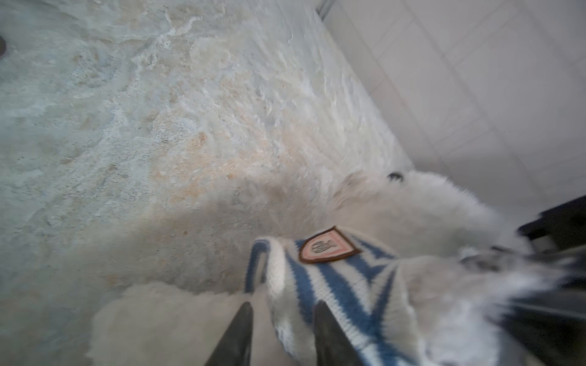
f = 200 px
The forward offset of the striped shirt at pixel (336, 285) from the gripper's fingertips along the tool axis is 1.0cm.
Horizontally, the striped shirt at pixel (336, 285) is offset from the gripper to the right.
